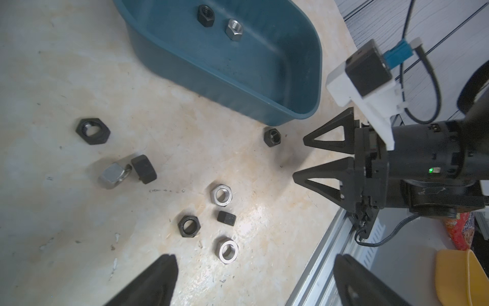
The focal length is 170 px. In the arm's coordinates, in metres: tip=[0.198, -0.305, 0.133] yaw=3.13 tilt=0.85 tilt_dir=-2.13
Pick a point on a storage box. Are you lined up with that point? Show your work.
Storage box: pixel (238, 87)
Where the gripper would land if it went straight down: (200, 231)
Error right in the picture ≈ 0.015 m
Error up in the picture ≈ 0.135 m
Picture right, in the arm's axes = (cos(yaw), sin(yaw)) = (cos(3.13), sin(3.13)) = (-1.000, 0.012)
Picture up, in the arm's axes = (-sin(yaw), cos(yaw)) = (-0.012, -1.000)
Move = error right × picture right + error up × picture up = 0.015 × (-1.000, 0.012) + 0.135 × (-0.012, -1.000) = (-0.017, -0.135) m
Goal = tip + move = (0.198, -0.305) + (-0.017, -0.135) = (0.181, -0.440) m
Length of the move = √((-0.017)² + (-0.135)²) = 0.136 m
Lined up (within 0.02 m)? 0.136 ≥ 0.02, so no
